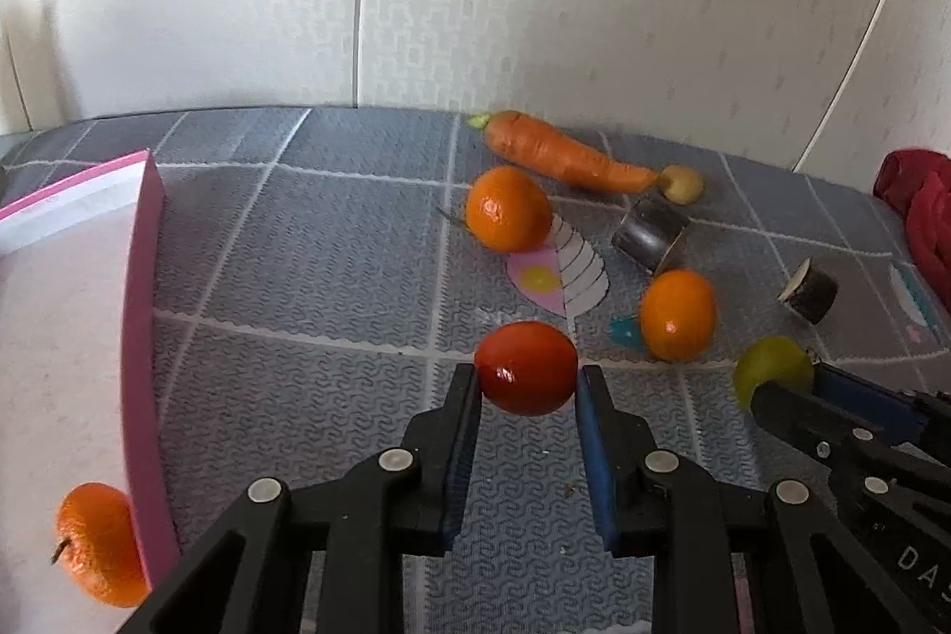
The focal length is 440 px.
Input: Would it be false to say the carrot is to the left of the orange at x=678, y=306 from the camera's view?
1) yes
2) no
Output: 2
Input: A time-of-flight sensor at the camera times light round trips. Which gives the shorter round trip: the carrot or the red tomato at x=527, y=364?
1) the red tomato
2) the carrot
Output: 1
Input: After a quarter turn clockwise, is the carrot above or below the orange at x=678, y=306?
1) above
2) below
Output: 1
